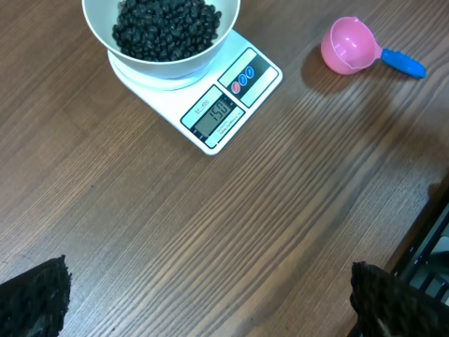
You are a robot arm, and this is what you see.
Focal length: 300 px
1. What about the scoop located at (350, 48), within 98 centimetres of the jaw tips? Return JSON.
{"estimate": true}
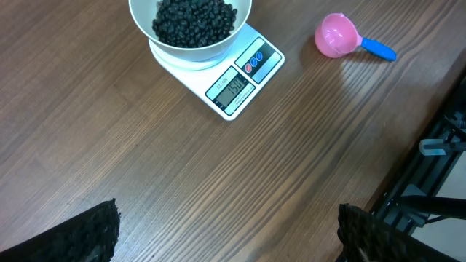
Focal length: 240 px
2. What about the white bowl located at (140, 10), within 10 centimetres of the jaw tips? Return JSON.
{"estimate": false}
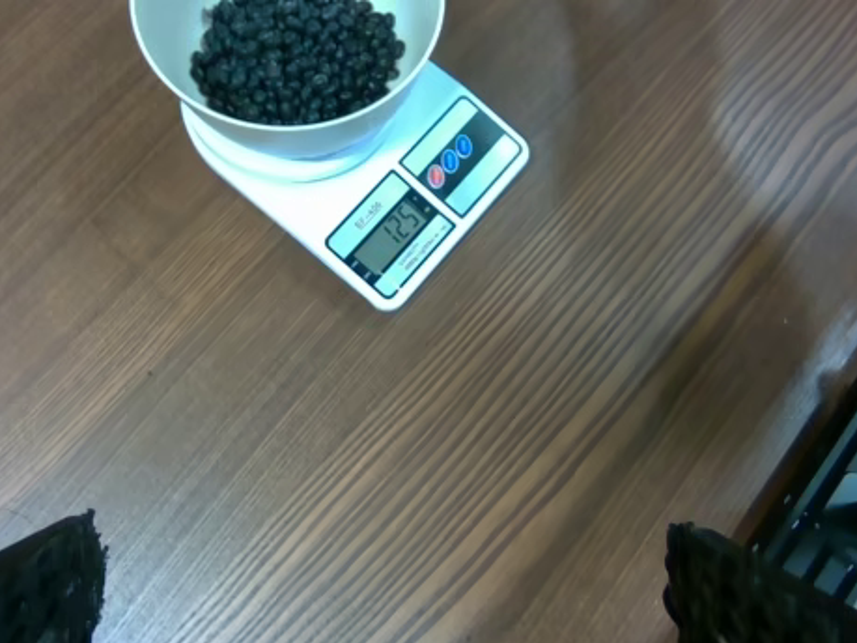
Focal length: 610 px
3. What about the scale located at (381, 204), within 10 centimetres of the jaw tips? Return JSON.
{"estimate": false}
